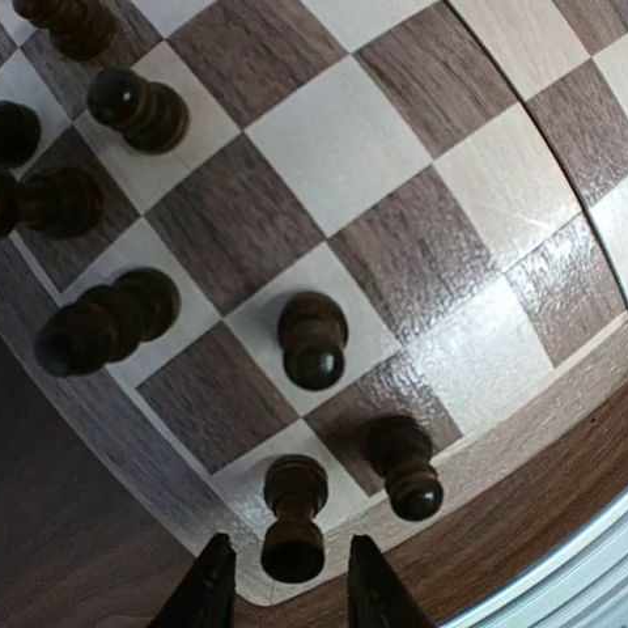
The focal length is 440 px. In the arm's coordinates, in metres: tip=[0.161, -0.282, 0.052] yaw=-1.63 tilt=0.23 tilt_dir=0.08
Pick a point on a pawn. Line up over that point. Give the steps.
Pawn: pixel (293, 517)
Where the gripper would land: (292, 555)
Error right in the picture: about -0.001 m
Error up in the picture: about 0.010 m
Picture right, in the arm's axes = (cos(yaw), sin(yaw)) = (cos(-1.63), sin(-1.63)) = (-0.059, -0.998)
Picture up, in the arm's axes = (-sin(yaw), cos(yaw)) = (0.998, -0.059)
Move = error right * picture right + error up * picture up = -0.001 * (-0.059, -0.998) + 0.010 * (0.998, -0.059) = (0.010, 0.000) m
Goal = tip + move = (0.161, -0.282) + (0.010, 0.000) = (0.171, -0.282) m
Distance to move = sqrt(0.010^2 + 0.000^2) = 0.010 m
Already lined up (within 0.02 m)? 0.010 < 0.02, so yes
